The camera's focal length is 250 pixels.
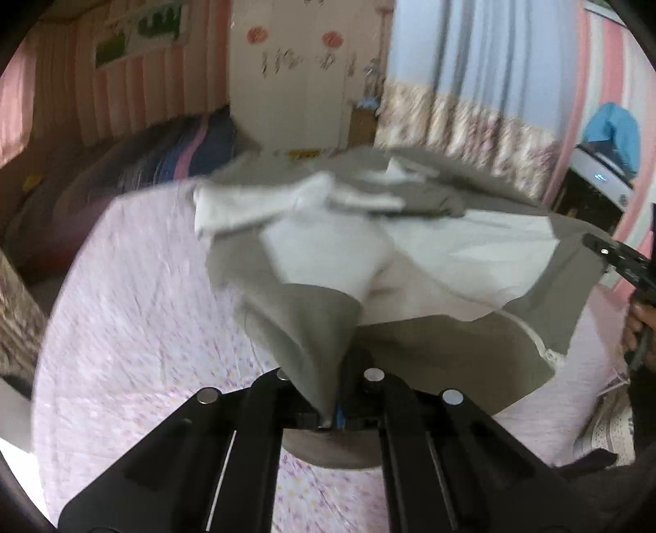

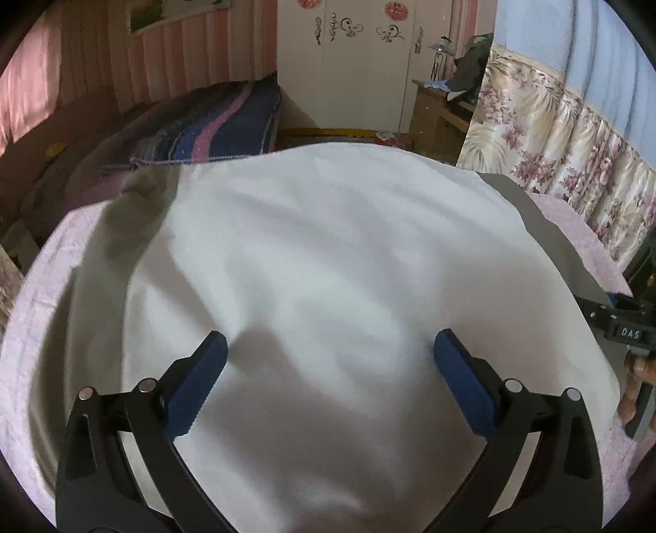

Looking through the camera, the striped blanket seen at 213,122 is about 1075 millimetres away.
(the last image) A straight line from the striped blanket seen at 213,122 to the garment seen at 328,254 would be 1317 millimetres long.
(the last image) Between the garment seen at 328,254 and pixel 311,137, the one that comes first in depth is the garment seen at 328,254.
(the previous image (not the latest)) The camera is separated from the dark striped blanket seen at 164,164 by 1111 millimetres.
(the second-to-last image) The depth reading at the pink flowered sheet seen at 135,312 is 242 millimetres.
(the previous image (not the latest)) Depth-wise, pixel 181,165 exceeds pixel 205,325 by 881 millimetres.
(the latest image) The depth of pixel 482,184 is 233 millimetres.
